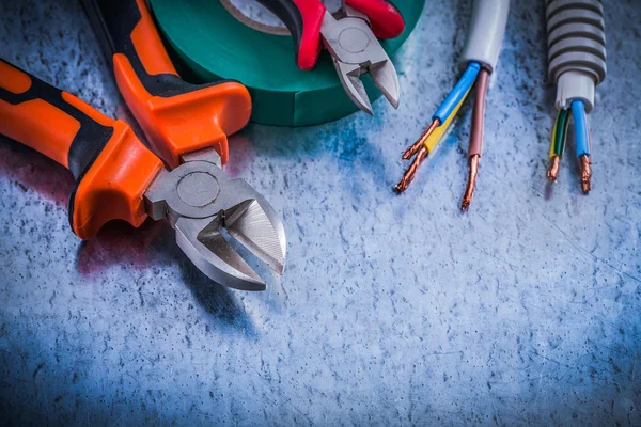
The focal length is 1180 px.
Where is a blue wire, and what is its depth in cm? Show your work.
Pixel: (457, 93)
Endpoints: (438, 120), (478, 63)
Size in pixels = √((478 − 438)² + (120 − 63)²) = 70 px
Physical size ≈ 2.1 cm
Distance = focal length × physical size / size in pixels = 1180 × 2.1 / 70 = 35.4 cm
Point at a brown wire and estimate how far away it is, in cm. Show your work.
Pixel: (475, 138)
Endpoints: (467, 209), (484, 68)
Size in pixels = √((484 − 467)² + (209 − 68)²) = 142 px
Physical size ≈ 4.2 cm
Distance = focal length × physical size / size in pixels = 1180 × 4.2 / 142 = 34.9 cm
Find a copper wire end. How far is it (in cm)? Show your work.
Pixel: (470, 183)
Endpoints: (464, 211), (477, 154)
Size in pixels = √((477 − 464)² + (211 − 154)²) = 58 px
Physical size ≈ 1.7 cm
Distance = focal length × physical size / size in pixels = 1180 × 1.7 / 58 = 34.6 cm
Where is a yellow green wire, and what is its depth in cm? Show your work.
Pixel: (443, 126)
Endpoints: (427, 151), (470, 88)
Size in pixels = √((470 − 427)² + (151 − 88)²) = 76 px
Physical size ≈ 2.3 cm
Distance = focal length × physical size / size in pixels = 1180 × 2.3 / 76 = 35.7 cm
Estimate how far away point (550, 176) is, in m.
0.351
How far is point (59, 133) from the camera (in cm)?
32.9
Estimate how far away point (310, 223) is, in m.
0.344
